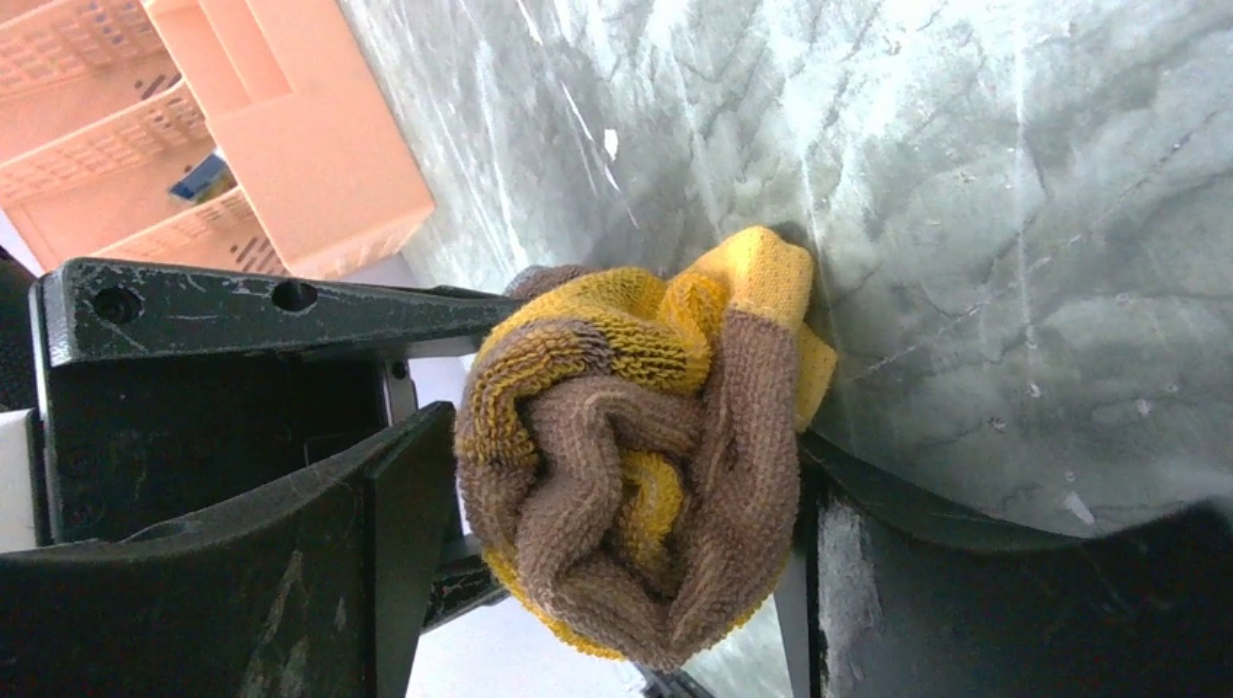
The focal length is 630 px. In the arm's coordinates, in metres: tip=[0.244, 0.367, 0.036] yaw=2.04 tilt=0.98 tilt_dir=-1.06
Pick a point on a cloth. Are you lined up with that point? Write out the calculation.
Cloth: at (649, 381)
Where the gripper would land if lowered vertically: (716, 361)
Offset right in the picture ~ 0.022 m (as if seen from straight overhead; perspective puts the point's pixel left of the landing spot)
Offset up in the picture ~ 0.045 m (as if seen from straight overhead; perspective puts the point's pixel below the landing spot)
Picture right, in the arm's axes = (cos(yaw), sin(yaw)) = (cos(2.04), sin(2.04)) = (-0.452, 0.892)
Picture up, in the arm's axes = (-sin(yaw), cos(yaw)) = (-0.892, -0.452)
Move = offset right * picture right + offset up * picture up = 0.022 * (-0.452, 0.892) + 0.045 * (-0.892, -0.452) = (-0.050, -0.001) m
Goal = tip + move = (0.244, 0.367) + (-0.050, -0.001) = (0.194, 0.366) m
Distance to move = sqrt((-0.050)**2 + (-0.001)**2) = 0.050 m
Lined up (within 0.02 m)? 0.050 >= 0.02, so no
